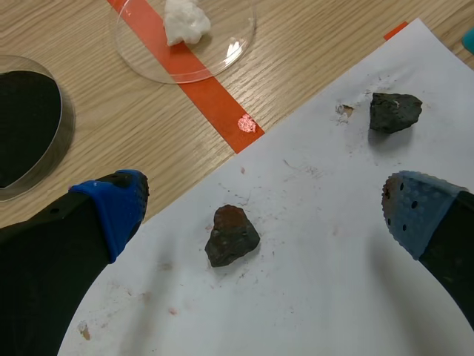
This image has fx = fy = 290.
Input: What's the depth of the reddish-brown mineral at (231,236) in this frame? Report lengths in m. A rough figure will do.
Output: 0.13 meters
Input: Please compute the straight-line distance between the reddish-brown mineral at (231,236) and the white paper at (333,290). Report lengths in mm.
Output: 55 millimeters
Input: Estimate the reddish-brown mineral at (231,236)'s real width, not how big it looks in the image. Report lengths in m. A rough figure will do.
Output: 0.02 meters
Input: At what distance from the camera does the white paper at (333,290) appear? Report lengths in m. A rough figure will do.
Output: 0.14 meters
